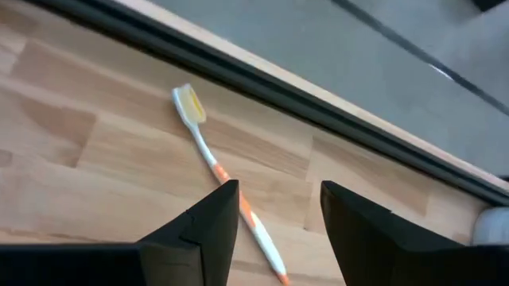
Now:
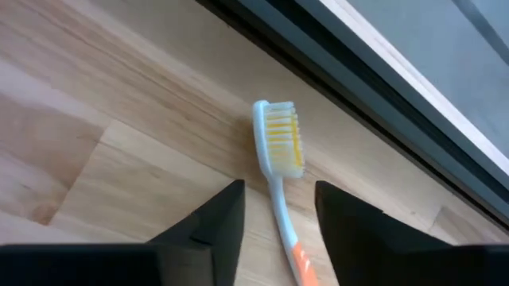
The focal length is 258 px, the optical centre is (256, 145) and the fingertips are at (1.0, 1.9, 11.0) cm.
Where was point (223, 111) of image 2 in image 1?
[157, 98]
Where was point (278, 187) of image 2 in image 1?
[197, 133]
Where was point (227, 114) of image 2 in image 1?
[159, 100]
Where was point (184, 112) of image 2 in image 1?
[136, 101]
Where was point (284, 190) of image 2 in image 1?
[200, 132]
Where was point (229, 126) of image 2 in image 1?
[162, 105]
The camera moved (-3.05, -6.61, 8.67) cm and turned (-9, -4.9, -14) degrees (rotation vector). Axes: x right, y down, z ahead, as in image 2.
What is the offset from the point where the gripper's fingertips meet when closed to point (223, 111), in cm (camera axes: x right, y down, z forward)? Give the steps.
Same point in image 1: (157, 98)
Lens distortion: small
Corrected for the turn = (157, 98) rotated by (9, 4.9, 14) degrees = (197, 36)
Disparity in y = 36 - 111 = -75 px
Pixels from centre = 36 - 145 = -109 px
Depth = (focal length · move down - pixels from centre · move ahead) / disparity = (258 · (-6.61) - (-109) · 8.67) / (-75) = (-1705.38 - (-945.03)) / (-75) = -760.35 / (-75) = 10.1 cm
Right of the camera = (x - centre x) · depth / focal length = (223 - 256) · 10.1 / 258 = -1.3 cm
Down from the camera = (y - centre y) · depth / focal length = (111 - 145) · 10.1 / 258 = -1.3 cm
From the fingertips = (right, down, depth) - fingertips = (-1.3, -1.3, 10.1) - (1.0, 1.9, 11.0) = (-2.3, -3.2, -0.9) cm
Would the fingertips close on that exact spot? no
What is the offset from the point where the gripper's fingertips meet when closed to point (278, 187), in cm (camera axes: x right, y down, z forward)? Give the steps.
Same point in image 1: (197, 133)
Lens distortion: small
Corrected for the turn = (197, 133) rotated by (9, 4.9, 14) degrees = (228, 81)
Disparity in y = 81 - 187 = -106 px
Pixels from centre = 81 - 145 = -64 px
Depth = (focal length · move down - pixels from centre · move ahead) / disparity = (258 · (-6.61) - (-64) · 8.67) / (-106) = (-1705.38 - (-554.88)) / (-106) = -1150.5 / (-106) = 10.9 cm
Right of the camera = (x - centre x) · depth / focal length = (278 - 256) · 10.9 / 258 = 0.9 cm
Down from the camera = (y - centre y) · depth / focal length = (187 - 145) · 10.9 / 258 = 1.8 cm
From the fingertips = (right, down, depth) - fingertips = (0.9, 1.8, 10.9) - (1.0, 1.9, 11.0) = (-0.1, -0.1, -0.1) cm
Would the fingertips close on that exact spot? yes
